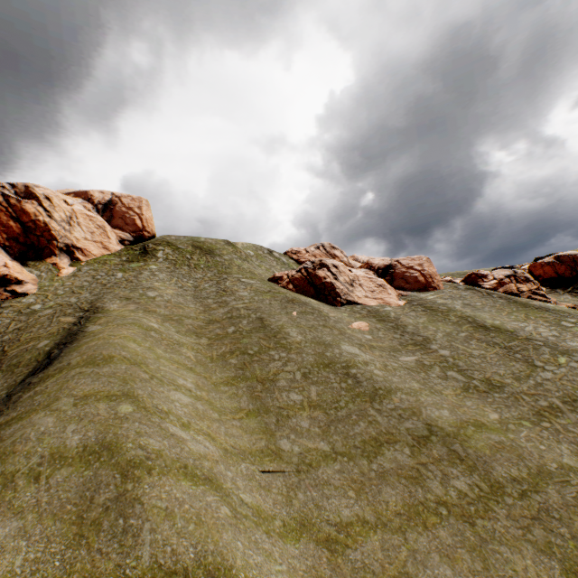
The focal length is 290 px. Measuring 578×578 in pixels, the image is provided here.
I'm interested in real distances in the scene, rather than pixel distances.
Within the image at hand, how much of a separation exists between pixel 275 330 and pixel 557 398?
68.1ft

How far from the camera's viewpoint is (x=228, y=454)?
42.0 ft

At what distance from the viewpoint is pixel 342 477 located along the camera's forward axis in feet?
44.0

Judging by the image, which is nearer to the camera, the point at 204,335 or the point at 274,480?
the point at 274,480

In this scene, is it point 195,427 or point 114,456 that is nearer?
point 114,456

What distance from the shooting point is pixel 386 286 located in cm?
4003

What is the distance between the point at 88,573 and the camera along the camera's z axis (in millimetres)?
7055

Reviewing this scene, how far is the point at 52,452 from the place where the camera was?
373 inches

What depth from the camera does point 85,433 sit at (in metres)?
10.3

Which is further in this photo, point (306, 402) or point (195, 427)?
point (306, 402)

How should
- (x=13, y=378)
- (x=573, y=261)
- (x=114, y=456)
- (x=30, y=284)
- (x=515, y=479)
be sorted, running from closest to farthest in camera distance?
1. (x=114, y=456)
2. (x=515, y=479)
3. (x=13, y=378)
4. (x=30, y=284)
5. (x=573, y=261)

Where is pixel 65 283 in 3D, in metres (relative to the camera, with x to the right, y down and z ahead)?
(-25.79, -0.68, 33.34)

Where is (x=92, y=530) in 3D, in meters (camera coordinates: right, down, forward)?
(-5.29, 6.51, 7.79)

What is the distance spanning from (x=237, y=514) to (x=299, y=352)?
13.5m

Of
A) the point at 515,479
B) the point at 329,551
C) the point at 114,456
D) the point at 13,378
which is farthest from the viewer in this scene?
the point at 13,378

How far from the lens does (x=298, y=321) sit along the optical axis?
28641 mm

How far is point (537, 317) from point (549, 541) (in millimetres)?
25903

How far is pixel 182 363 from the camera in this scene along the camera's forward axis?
63.0 ft

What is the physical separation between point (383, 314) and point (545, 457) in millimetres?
19416

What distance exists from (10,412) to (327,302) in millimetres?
30088

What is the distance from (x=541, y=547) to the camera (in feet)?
36.7

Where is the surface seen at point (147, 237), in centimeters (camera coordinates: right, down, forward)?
(-2456, -902, 5022)

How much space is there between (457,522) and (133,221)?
177ft
